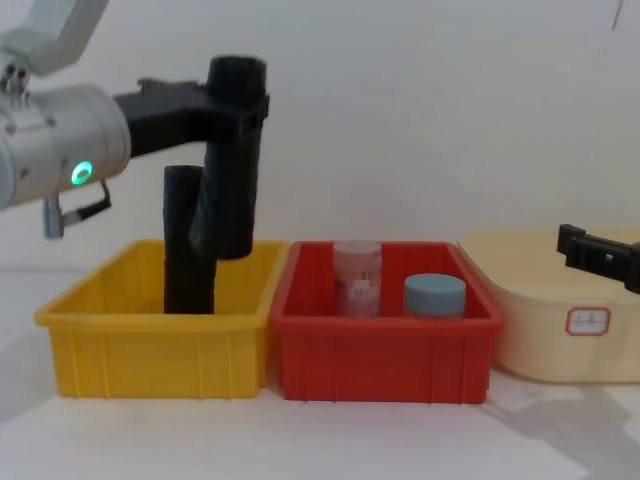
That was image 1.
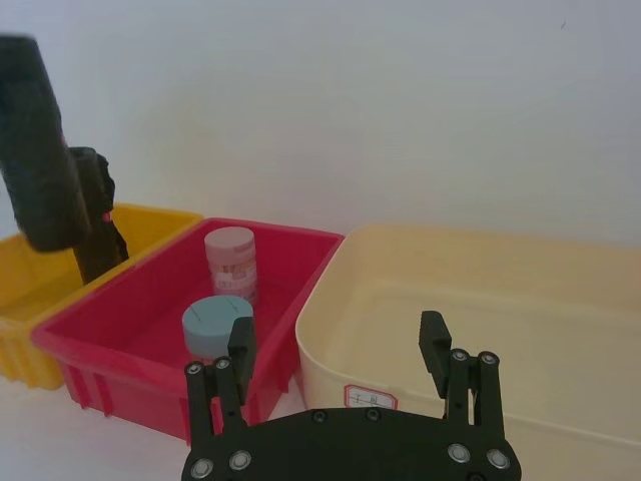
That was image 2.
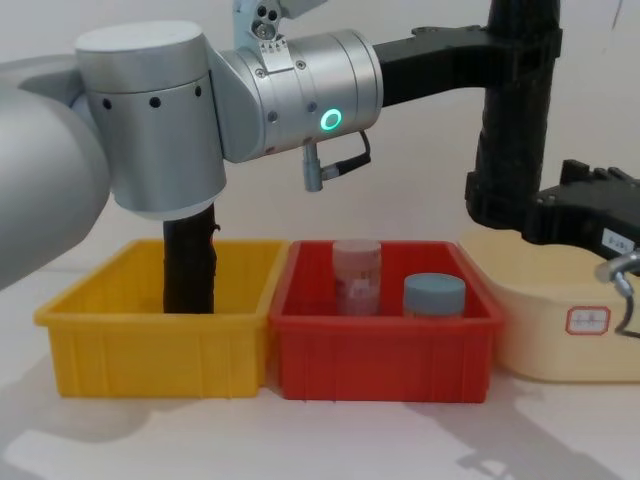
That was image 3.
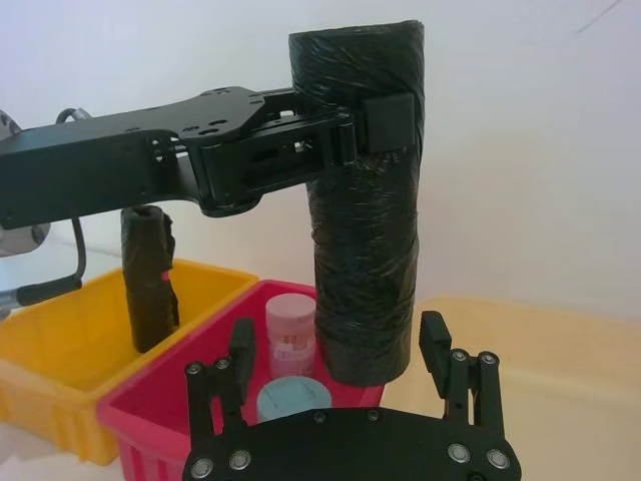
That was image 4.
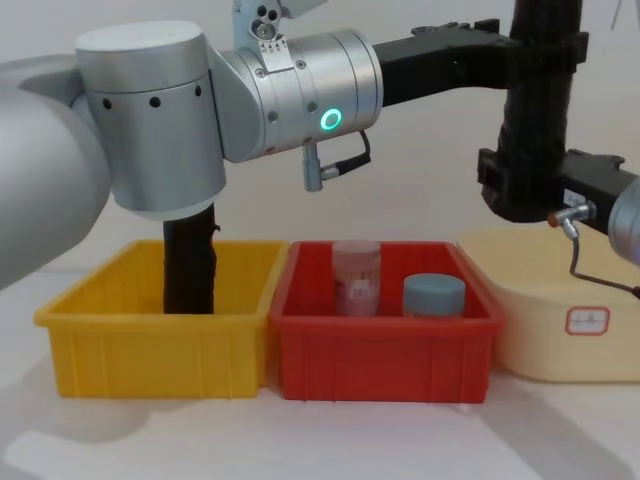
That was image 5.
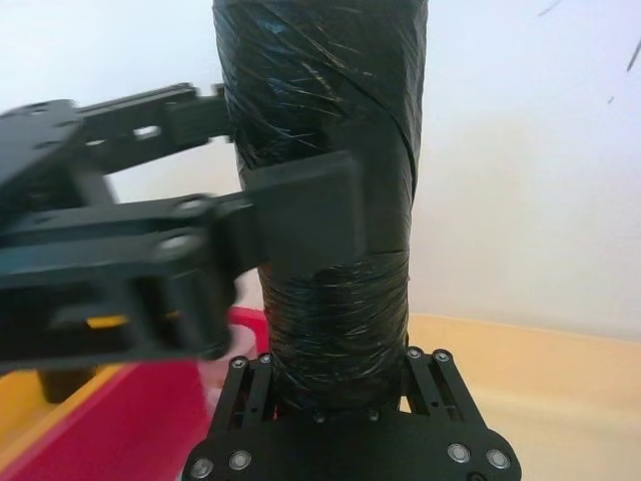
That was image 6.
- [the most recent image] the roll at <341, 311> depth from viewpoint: 10.7 cm
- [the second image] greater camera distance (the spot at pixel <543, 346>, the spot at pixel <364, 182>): the spot at pixel <364, 182>
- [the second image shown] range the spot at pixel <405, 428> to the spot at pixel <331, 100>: 40.9 cm
